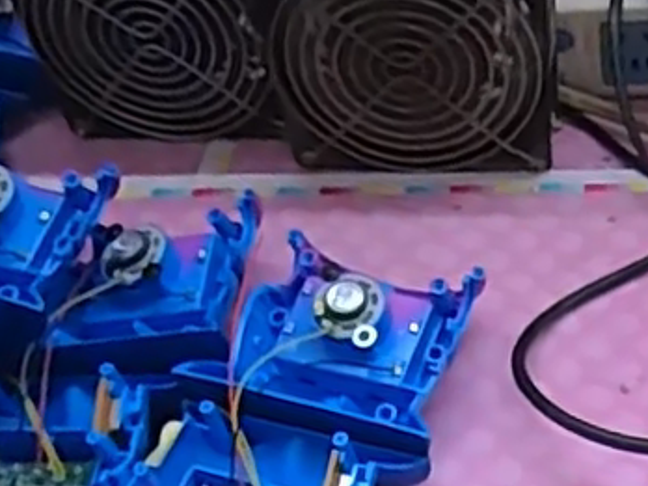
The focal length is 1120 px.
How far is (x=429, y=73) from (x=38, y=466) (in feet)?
0.72

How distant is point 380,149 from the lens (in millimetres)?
508

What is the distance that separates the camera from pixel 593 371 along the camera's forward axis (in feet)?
1.37

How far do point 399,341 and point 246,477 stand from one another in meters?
0.08

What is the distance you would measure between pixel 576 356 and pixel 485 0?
14.3 cm

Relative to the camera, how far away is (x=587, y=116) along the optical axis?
515 millimetres

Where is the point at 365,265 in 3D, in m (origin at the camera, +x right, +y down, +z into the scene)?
(0.018, 0.010, 0.478)

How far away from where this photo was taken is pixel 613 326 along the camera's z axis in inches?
16.87

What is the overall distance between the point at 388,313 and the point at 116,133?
21.8 cm

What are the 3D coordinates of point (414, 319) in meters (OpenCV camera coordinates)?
(0.034, 0.028, 0.416)

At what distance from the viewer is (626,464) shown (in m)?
0.39

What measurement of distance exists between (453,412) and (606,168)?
0.15 metres

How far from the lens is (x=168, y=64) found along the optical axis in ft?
1.74

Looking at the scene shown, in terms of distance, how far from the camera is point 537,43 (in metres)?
0.45

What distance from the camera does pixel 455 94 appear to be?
47.7 centimetres

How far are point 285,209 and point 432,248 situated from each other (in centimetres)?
7.2

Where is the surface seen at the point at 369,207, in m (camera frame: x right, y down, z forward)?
(0.021, -0.016, 0.505)

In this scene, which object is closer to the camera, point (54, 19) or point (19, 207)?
point (19, 207)

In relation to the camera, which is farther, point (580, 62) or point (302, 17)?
point (580, 62)

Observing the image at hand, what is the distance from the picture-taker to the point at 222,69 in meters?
0.53
